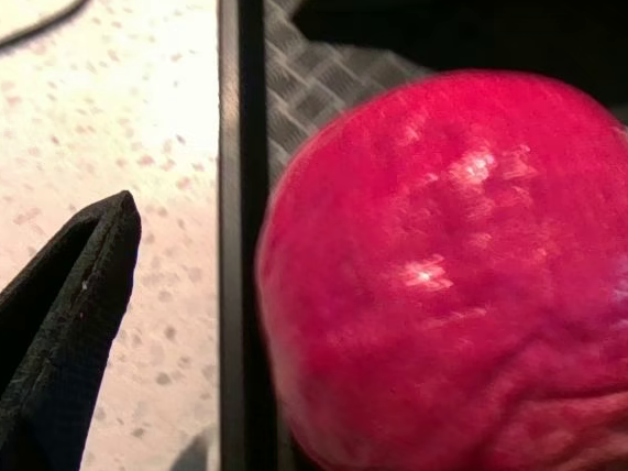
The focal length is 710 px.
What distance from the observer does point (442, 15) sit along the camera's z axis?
254 millimetres

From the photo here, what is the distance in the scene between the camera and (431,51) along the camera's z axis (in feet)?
0.814

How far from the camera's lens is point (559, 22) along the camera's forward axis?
9.96 inches

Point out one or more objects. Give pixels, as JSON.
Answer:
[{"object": "red fruit", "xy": [469, 287]}]

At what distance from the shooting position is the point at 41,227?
22.3 cm
